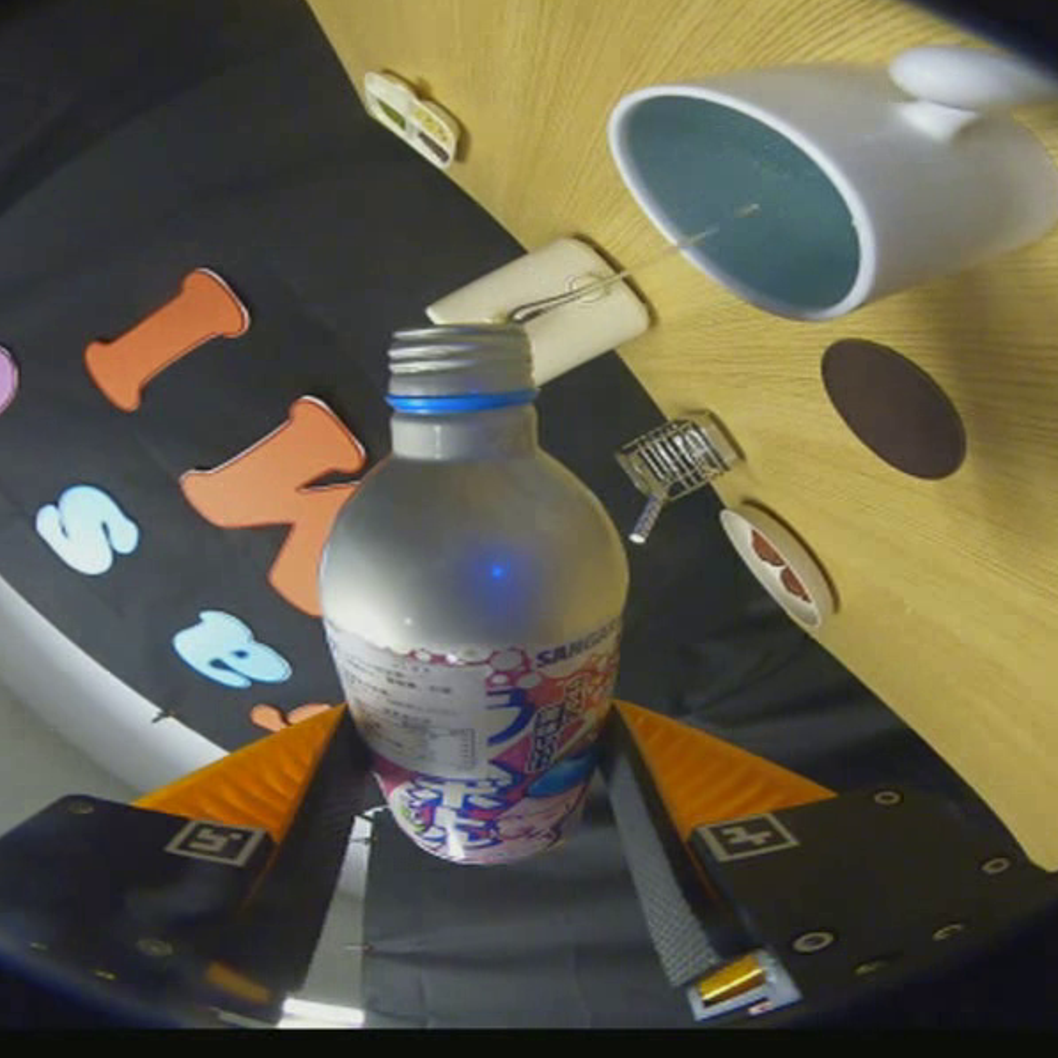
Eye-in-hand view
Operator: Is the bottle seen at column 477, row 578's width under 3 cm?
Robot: no
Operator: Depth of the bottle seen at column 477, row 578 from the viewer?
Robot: 96 mm
